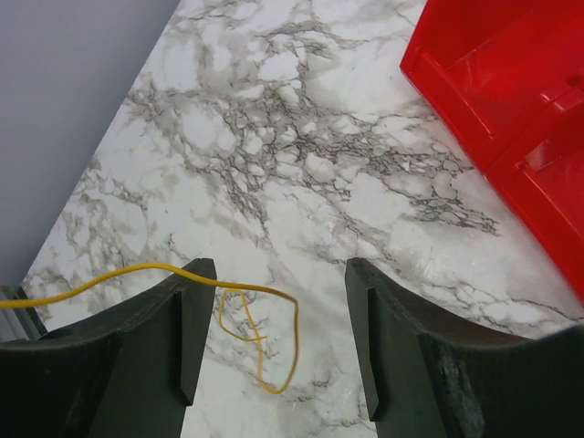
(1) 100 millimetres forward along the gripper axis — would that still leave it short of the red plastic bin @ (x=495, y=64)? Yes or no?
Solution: Yes.
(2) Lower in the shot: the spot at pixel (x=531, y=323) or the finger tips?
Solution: The spot at pixel (x=531, y=323).
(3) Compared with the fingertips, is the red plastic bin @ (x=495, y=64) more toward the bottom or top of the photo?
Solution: Top.
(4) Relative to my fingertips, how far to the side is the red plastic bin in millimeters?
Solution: Right 173 millimetres.
